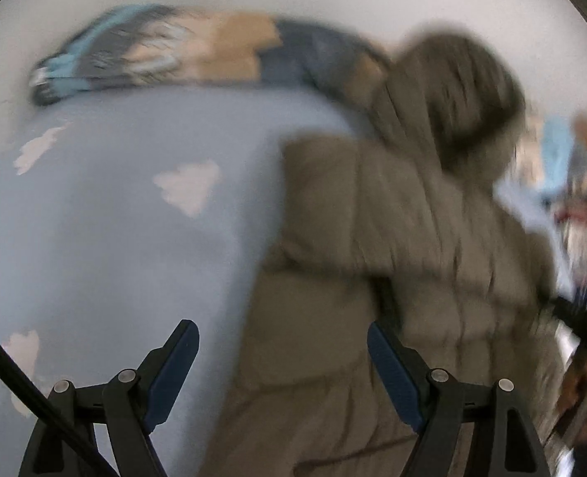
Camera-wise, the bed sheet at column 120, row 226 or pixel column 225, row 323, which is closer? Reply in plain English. Between the bed sheet at column 120, row 226 and pixel column 225, row 323, the one more in the foreground is pixel column 225, row 323.
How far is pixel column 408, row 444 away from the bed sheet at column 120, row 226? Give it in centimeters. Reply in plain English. The Euclidean distance from pixel column 408, row 444 to the bed sheet at column 120, row 226 measures 34.3 cm.
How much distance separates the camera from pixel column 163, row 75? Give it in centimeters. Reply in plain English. In camera coordinates, pixel column 163, row 75 has a depth of 40.7 cm.
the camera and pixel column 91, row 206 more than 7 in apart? yes
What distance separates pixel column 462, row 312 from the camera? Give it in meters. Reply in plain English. The camera sees pixel column 462, row 312 at a depth of 0.172 m.
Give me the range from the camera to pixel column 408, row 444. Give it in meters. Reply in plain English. In this image, the depth of pixel column 408, row 444 is roughly 0.131 m.
